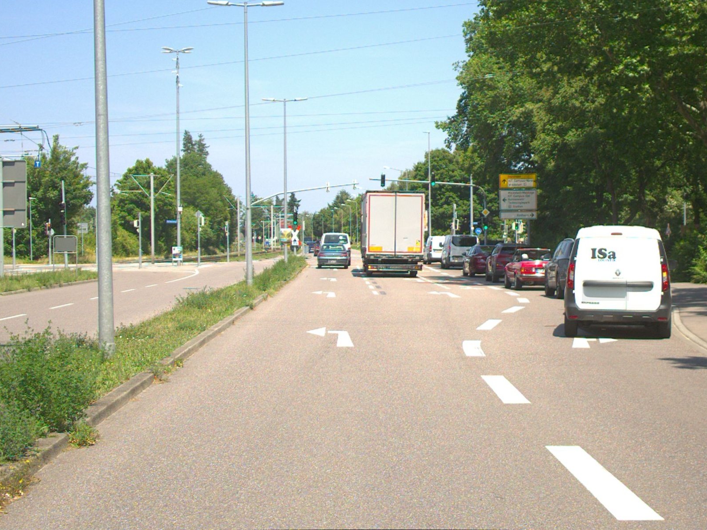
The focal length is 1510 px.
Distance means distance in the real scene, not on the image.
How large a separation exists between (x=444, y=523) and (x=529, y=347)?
13.8 meters

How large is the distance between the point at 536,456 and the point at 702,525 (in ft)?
8.99

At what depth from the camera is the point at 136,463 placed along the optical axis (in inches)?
419

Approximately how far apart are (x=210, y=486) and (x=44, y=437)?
119cm

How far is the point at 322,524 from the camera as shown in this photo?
27.4 ft

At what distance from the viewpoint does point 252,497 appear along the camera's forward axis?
9.04 metres

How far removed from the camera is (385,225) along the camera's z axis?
65.3 m

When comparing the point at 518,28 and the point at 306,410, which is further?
the point at 518,28

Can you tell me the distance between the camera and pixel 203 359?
19.7 meters

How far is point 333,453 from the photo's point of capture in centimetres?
1097

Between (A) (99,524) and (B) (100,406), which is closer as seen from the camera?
(A) (99,524)

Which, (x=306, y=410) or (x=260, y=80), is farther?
(x=260, y=80)

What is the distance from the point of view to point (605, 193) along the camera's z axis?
7549cm

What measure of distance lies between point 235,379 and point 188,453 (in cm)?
592

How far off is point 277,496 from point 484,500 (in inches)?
49.2

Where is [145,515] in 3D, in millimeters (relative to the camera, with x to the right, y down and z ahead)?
(-1166, 1396, 8512)

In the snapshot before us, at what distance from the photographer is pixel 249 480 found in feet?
31.9

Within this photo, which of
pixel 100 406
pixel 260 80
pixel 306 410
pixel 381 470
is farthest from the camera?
pixel 260 80

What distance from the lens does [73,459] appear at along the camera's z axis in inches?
418

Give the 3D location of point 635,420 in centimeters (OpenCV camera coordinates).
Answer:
(249, 136, 1337)

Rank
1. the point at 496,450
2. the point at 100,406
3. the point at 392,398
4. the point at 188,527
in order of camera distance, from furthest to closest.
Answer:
1. the point at 392,398
2. the point at 100,406
3. the point at 496,450
4. the point at 188,527

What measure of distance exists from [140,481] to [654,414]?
19.0 feet

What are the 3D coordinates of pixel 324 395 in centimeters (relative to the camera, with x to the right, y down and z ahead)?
(-30, 131, 1529)
